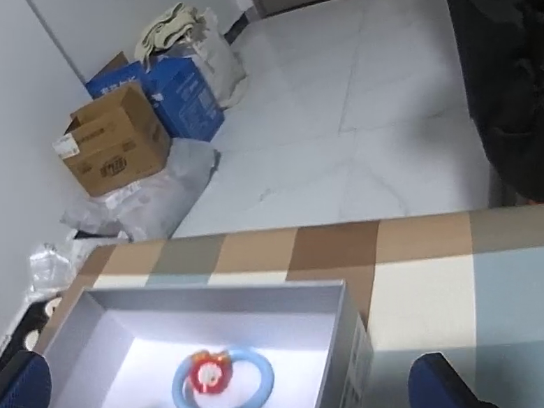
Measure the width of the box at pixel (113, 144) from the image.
29.5 centimeters

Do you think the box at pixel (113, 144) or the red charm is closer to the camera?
The red charm

